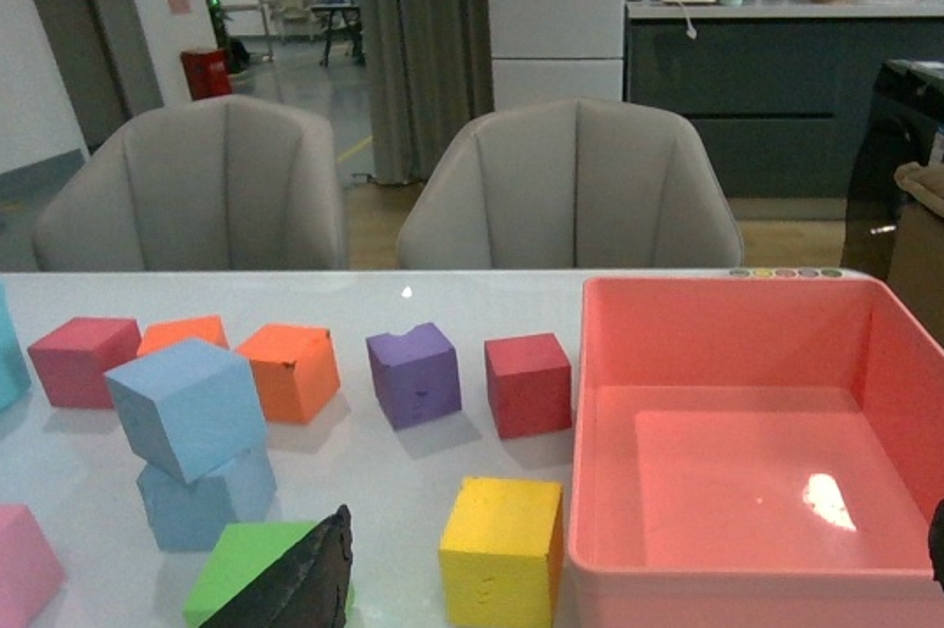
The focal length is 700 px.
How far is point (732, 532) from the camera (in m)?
0.467
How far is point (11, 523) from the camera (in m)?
0.395
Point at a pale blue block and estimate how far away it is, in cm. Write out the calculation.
Position in the image: (190, 514)
Endpoints: (146, 513), (274, 491)
Size in the image = sqrt((274 - 146)^2 + (513 - 491)^2) = 130 px
Actual size ≈ 8.3 cm
Depth = focal length * actual size / size in the image = 700 * 8.3 / 130 = 44.7 cm
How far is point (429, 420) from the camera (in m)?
0.589
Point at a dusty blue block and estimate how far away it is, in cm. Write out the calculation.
Position in the image: (186, 400)
Endpoints: (126, 436), (253, 385)
Size in the image = sqrt((253 - 126)^2 + (436 - 385)^2) = 137 px
Actual size ≈ 8.0 cm
Depth = focal length * actual size / size in the image = 700 * 8.0 / 137 = 40.9 cm
